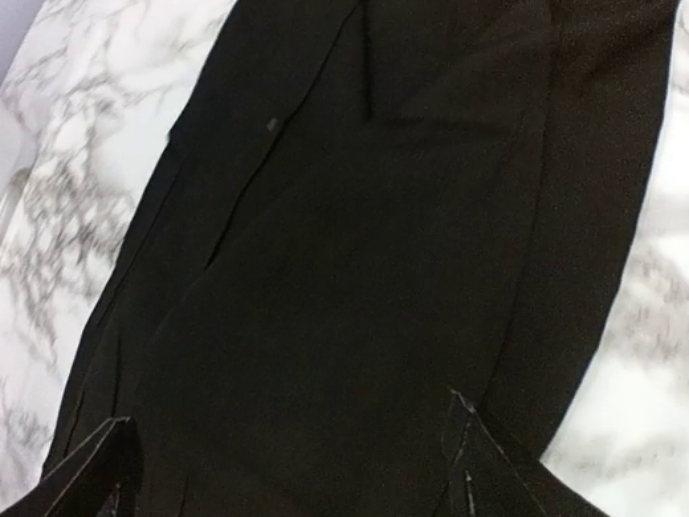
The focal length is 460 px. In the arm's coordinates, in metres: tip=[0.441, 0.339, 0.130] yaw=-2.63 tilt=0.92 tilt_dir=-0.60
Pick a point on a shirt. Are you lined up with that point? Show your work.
Shirt: pixel (398, 229)
Going straight down, the gripper lands at: (407, 404)
Error right in the image ≈ 0.003 m
Error up in the image ≈ 0.076 m
Image right, in the arm's axes = (cos(yaw), sin(yaw)) = (cos(-2.63), sin(-2.63)) = (-0.872, -0.490)
Image up, in the arm's axes = (-sin(yaw), cos(yaw)) = (0.490, -0.872)
Move = error right × image right + error up × image up = 0.003 × (-0.872, -0.490) + 0.076 × (0.490, -0.872) = (0.035, -0.068) m
Target = tip + move = (0.441, 0.339) + (0.035, -0.068) = (0.476, 0.271) m
Length of the move = √(0.035² + (-0.068)²) = 0.076 m
Lined up (within 0.02 m)? 0.076 ≥ 0.02, so no
